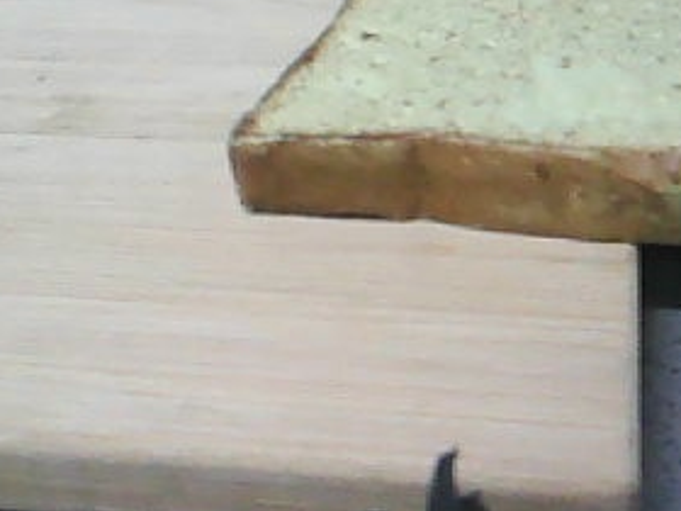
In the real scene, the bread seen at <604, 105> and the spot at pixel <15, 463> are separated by 138 millimeters, point to point.
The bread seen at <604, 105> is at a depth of 253 millimeters.
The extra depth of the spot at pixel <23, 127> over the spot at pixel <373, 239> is 55 millimeters.
